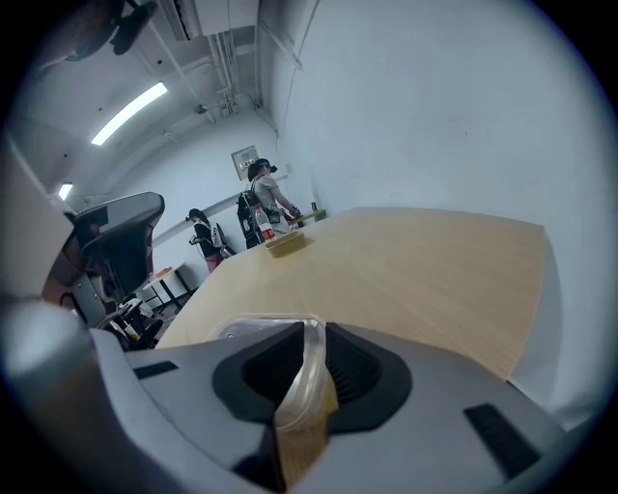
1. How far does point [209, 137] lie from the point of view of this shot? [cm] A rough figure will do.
198cm
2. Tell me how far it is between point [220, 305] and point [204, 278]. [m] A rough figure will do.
3.23m
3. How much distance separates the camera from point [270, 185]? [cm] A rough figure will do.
138cm
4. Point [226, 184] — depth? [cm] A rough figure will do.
238cm
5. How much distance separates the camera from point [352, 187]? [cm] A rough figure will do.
104cm
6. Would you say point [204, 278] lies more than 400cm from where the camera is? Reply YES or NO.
NO
